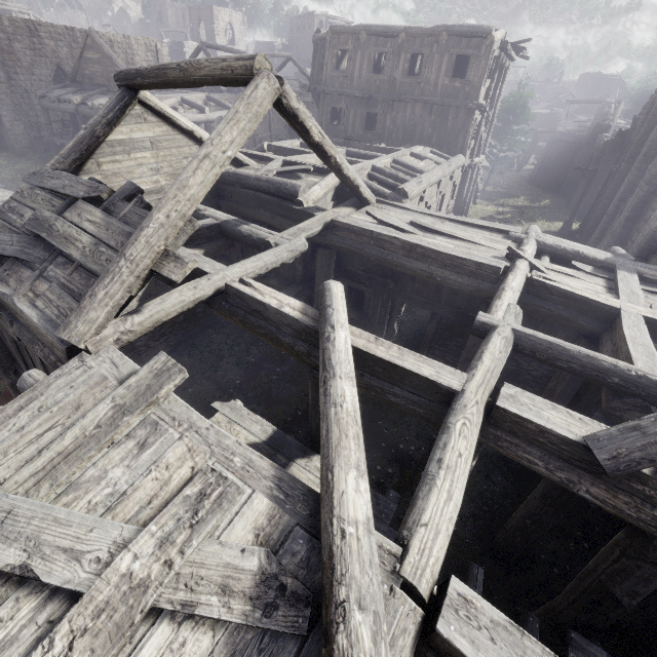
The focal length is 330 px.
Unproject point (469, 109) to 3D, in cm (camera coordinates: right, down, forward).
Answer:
(730, -1134, 1700)

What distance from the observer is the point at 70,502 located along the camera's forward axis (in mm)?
3010

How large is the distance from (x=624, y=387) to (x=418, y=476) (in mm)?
5850

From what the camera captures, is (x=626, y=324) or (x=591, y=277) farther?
(x=591, y=277)

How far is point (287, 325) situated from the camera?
17.8 ft

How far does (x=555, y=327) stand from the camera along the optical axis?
9.49 m

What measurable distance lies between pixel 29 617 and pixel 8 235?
6174mm

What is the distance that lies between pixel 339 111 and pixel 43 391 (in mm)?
24485

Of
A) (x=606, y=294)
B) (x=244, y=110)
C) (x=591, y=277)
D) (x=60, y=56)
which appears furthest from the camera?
(x=60, y=56)

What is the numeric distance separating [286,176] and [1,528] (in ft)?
34.9

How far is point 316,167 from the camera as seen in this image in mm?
10945

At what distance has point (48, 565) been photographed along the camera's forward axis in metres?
2.59

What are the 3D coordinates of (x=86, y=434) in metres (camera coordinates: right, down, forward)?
(-2.48, 1.09, 3.38)

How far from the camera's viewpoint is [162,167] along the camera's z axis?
914 centimetres

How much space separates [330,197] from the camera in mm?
10688

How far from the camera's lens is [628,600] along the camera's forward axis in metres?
4.24

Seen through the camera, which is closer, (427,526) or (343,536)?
(343,536)

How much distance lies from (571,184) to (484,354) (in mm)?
40095

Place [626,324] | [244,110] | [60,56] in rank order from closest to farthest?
[244,110]
[626,324]
[60,56]

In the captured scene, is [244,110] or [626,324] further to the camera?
[626,324]

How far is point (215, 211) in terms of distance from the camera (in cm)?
855

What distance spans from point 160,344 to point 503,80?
25.2m

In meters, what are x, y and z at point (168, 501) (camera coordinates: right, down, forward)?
(-1.45, 1.57, 2.99)
